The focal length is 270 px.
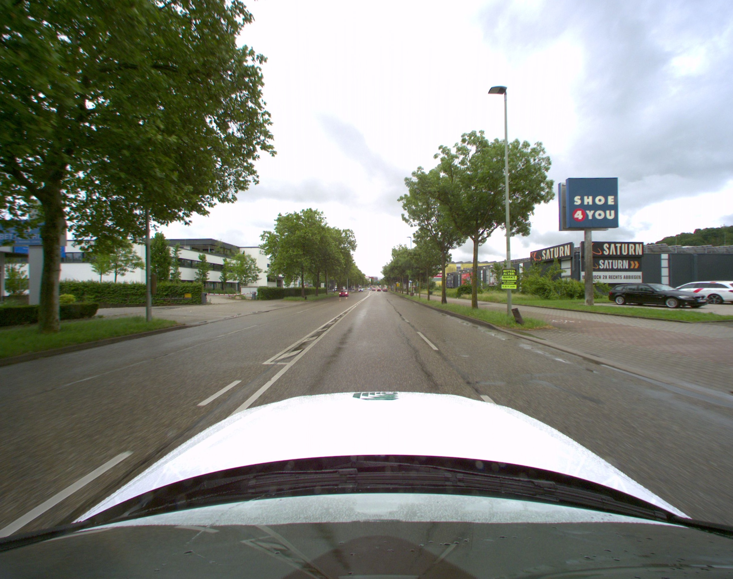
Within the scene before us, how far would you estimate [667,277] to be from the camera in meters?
32.0

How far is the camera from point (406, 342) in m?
7.78

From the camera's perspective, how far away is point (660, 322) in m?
10.1

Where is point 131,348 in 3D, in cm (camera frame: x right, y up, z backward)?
(-694, -173, -793)

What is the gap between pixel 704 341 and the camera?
22.5ft

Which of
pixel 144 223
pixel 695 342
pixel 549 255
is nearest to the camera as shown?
pixel 695 342

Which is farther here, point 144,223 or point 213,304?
point 213,304

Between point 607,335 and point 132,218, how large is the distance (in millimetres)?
18465

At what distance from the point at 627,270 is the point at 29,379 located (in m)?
43.7

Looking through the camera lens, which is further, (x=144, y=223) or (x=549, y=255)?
(x=549, y=255)

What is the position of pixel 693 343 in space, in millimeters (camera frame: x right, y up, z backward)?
(7927, -1358, -6747)

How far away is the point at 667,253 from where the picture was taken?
3207cm

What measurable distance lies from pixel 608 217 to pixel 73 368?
2407 cm

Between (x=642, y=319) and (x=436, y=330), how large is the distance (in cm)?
861

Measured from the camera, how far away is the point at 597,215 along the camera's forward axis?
16586 mm

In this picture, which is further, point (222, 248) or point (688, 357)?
point (222, 248)

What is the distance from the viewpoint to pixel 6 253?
64.8 feet

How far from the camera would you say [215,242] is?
53.7m

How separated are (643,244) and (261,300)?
44.7 m

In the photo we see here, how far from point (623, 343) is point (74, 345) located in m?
15.4

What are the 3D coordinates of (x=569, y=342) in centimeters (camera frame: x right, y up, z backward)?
(556, -151, -771)

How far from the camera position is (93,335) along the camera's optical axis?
8.93m

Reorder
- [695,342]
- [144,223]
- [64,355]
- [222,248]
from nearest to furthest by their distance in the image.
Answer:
[695,342] < [64,355] < [144,223] < [222,248]
